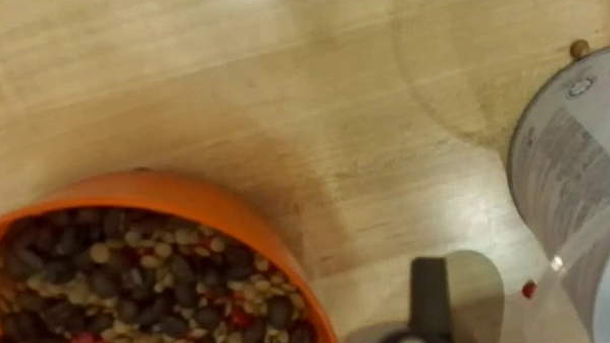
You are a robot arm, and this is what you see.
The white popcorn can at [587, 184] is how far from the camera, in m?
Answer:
Depth: 0.171 meters.
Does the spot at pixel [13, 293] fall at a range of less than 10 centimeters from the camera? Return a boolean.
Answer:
False
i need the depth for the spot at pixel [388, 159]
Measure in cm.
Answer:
The spot at pixel [388, 159] sits about 23.9 centimeters away.
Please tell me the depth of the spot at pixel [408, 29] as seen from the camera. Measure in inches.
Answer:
About 8.8 inches.
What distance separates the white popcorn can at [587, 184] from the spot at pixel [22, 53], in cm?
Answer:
Somewhere around 15.9 centimeters.
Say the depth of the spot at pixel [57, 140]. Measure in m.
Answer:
About 0.238 meters from the camera.
